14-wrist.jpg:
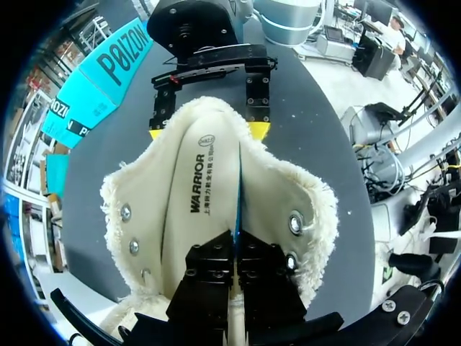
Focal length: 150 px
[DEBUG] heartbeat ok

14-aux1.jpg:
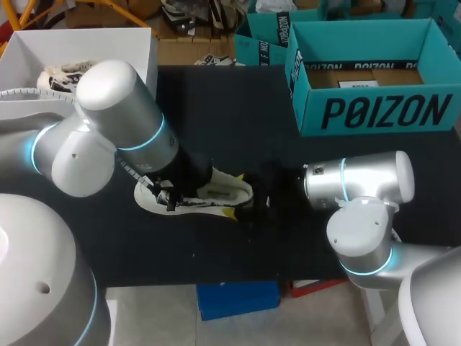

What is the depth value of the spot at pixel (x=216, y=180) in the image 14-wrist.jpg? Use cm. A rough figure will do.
12

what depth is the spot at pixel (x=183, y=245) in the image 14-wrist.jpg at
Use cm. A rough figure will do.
10

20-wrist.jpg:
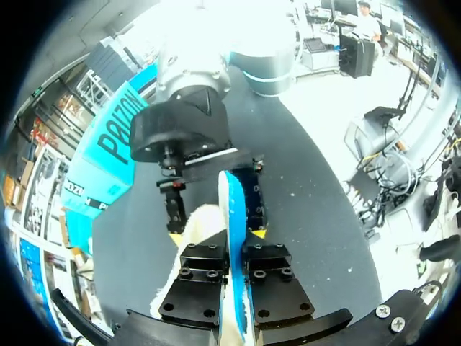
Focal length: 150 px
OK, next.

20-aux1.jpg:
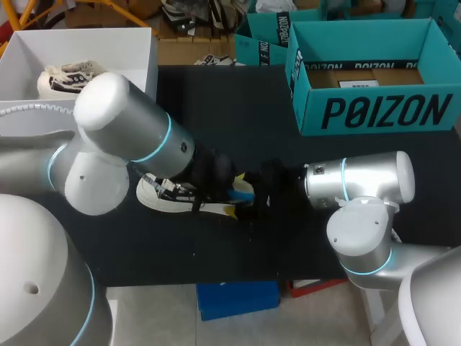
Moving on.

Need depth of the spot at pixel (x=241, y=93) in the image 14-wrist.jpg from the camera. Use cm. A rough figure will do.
18

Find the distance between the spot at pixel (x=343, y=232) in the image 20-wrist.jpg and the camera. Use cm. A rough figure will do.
14

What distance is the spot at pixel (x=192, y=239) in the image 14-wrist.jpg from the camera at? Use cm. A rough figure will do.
11

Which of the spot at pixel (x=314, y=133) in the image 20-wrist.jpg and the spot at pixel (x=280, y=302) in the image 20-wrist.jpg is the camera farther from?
spot at pixel (x=314, y=133) in the image 20-wrist.jpg

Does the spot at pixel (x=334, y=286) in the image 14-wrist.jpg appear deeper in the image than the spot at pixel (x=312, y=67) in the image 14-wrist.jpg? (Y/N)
N

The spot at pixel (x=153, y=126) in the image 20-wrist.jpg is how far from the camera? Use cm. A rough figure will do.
9

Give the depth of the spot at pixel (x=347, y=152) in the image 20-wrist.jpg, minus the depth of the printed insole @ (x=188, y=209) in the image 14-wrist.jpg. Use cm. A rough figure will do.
68

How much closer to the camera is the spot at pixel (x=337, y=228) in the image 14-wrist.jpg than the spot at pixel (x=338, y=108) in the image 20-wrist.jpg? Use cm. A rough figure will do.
91

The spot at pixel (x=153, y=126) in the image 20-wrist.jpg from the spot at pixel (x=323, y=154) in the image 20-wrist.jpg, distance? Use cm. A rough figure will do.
21

